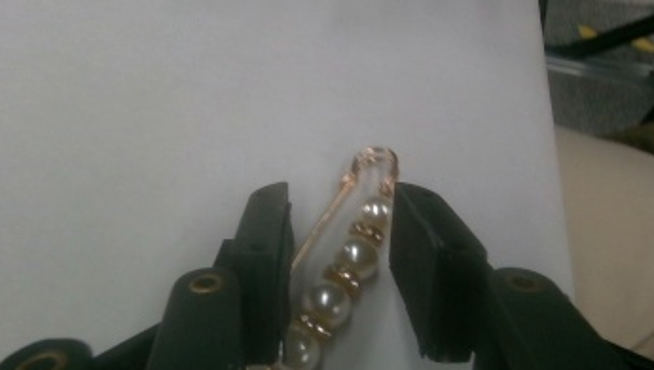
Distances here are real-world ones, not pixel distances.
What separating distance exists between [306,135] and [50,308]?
3.46 inches

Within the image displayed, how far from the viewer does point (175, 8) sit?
0.161 m

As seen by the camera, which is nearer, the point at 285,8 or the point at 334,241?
the point at 334,241

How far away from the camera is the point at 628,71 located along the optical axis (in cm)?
139.6

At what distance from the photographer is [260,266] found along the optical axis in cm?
7.2

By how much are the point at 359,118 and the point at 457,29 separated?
0.070m

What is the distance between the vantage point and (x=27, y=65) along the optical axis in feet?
0.448

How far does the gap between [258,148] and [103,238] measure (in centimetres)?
5.3

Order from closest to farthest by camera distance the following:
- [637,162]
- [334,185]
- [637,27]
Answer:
1. [334,185]
2. [637,162]
3. [637,27]

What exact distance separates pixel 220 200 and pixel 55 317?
5.2 centimetres

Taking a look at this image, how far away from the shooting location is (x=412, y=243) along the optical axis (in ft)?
0.283

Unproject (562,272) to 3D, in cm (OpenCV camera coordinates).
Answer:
(6.9, 2.6, 12.5)

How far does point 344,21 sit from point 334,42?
0.014 meters

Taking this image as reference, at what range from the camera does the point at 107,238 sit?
11.0 centimetres

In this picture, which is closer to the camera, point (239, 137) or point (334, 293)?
point (334, 293)

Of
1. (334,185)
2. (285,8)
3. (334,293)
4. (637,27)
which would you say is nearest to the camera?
(334,293)

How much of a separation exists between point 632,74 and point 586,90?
0.206 metres

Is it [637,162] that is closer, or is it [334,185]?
[334,185]

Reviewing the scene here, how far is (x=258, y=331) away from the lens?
0.073 m

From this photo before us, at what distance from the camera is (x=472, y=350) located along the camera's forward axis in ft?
0.246

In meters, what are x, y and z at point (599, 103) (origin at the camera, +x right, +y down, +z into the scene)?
(0.821, -0.246, 1.291)

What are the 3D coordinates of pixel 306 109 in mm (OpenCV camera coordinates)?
(-8, -26, 144)

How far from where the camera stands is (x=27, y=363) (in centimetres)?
5.2
